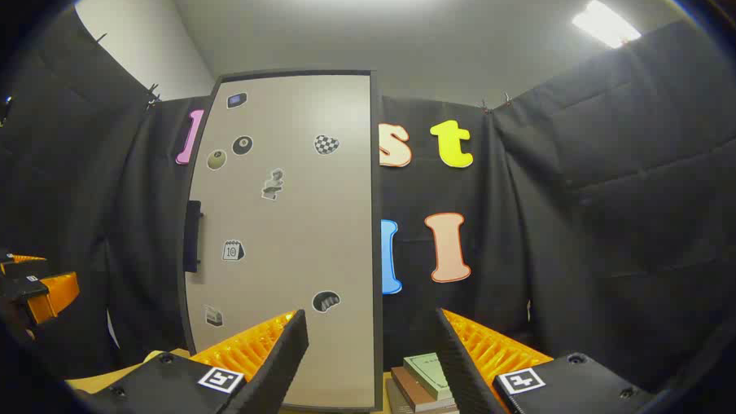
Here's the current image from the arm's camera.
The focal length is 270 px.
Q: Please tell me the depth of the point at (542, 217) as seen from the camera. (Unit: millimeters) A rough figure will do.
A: 745
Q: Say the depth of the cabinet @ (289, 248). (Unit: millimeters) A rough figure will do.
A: 422
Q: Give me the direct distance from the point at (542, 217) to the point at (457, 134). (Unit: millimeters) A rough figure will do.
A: 609
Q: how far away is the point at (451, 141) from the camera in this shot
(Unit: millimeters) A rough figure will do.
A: 1133
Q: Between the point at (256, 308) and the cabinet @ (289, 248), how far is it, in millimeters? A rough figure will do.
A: 140
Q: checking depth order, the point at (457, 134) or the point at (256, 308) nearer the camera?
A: point at (256, 308)
